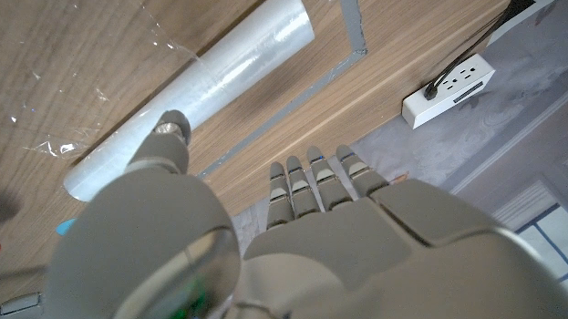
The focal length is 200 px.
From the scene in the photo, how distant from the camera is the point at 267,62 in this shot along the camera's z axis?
0.18 m

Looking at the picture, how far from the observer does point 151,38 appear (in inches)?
6.69

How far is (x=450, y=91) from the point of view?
1.278 ft

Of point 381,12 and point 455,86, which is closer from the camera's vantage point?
point 381,12

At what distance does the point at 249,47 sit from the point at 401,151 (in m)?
0.43

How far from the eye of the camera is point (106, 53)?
0.544 feet

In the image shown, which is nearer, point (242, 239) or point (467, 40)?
point (467, 40)

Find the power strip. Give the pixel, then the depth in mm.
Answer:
(449,87), 393 mm

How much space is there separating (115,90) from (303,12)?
0.18 m

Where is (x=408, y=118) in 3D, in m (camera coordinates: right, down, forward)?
(0.272, -0.082, 0.449)

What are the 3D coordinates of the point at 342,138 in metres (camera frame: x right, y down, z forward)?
(0.136, -0.043, 0.477)

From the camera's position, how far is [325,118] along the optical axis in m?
0.38

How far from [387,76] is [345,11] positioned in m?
0.16

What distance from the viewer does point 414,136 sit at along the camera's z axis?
47.1cm

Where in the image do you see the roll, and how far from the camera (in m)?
(203, 87), 0.185 m

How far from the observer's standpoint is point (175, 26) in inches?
6.69

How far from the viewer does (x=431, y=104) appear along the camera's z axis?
0.40 meters

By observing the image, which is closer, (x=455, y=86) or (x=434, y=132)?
(x=455, y=86)

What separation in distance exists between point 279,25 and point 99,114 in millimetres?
197
